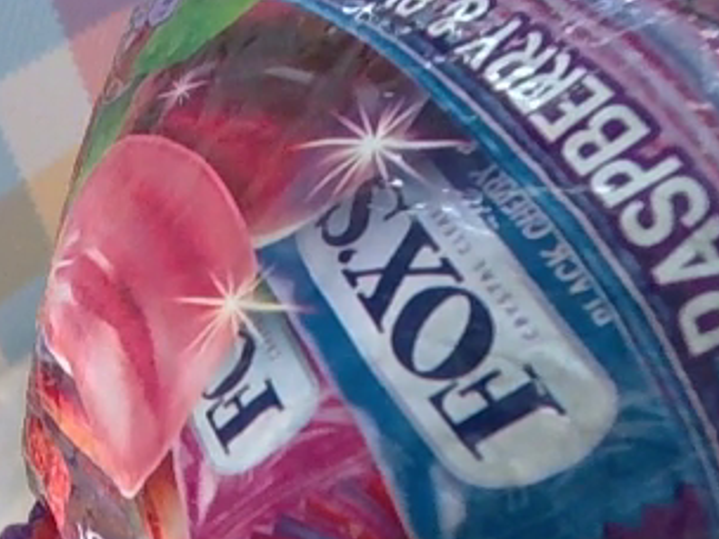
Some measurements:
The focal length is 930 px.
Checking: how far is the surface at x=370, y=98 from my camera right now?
7.8 cm.
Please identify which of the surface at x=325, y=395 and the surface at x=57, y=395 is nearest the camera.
The surface at x=325, y=395.
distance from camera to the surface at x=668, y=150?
7.1 cm.
